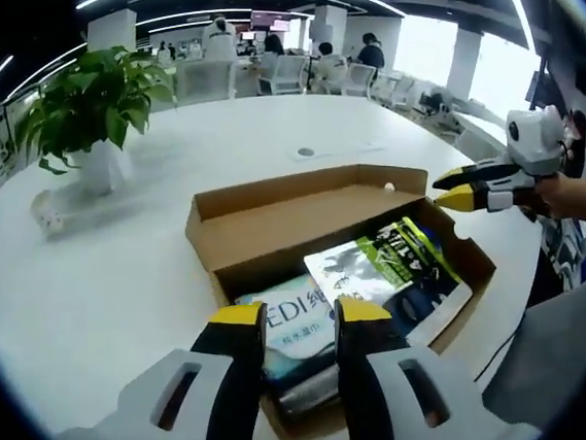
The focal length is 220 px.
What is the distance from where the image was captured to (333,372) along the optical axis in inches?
5.82

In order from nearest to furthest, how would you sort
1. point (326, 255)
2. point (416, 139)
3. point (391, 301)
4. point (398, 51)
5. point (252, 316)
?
point (252, 316)
point (391, 301)
point (326, 255)
point (416, 139)
point (398, 51)

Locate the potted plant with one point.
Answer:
(95, 106)

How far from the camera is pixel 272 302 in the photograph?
0.185 meters

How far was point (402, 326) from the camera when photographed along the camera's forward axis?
0.165 metres

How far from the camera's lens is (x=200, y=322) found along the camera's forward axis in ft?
0.711

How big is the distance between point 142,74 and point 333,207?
0.460 metres

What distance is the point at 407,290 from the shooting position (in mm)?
191

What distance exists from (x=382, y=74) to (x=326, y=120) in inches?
132.33

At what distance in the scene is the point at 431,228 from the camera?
0.269m

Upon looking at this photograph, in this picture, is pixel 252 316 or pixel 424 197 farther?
pixel 424 197

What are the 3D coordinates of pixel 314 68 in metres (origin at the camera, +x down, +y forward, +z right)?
(-2.604, 3.114, 0.370)

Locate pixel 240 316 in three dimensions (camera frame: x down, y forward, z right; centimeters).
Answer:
(4.6, 9.4, -2.5)

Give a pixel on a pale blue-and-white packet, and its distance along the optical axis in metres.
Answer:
[295, 312], 0.178 metres

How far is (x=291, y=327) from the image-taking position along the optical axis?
169mm

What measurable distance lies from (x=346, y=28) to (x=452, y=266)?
7.340 metres

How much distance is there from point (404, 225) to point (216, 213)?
0.259 m

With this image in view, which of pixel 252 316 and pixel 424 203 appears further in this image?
pixel 424 203

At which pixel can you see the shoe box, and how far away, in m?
[266, 236], 0.225 m

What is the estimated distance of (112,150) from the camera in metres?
0.307
